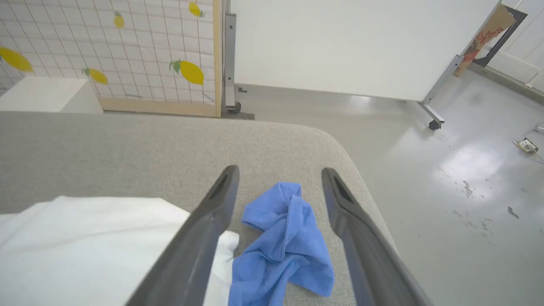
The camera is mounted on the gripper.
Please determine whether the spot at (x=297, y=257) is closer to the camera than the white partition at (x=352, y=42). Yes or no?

Yes.

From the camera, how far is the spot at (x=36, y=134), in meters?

0.285 meters.

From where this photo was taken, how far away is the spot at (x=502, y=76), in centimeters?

188.3 centimeters.

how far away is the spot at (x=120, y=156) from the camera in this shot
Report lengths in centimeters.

28.5 centimeters.

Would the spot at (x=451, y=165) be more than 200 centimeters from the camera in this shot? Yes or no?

No.

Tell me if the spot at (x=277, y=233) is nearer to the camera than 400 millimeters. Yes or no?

Yes.

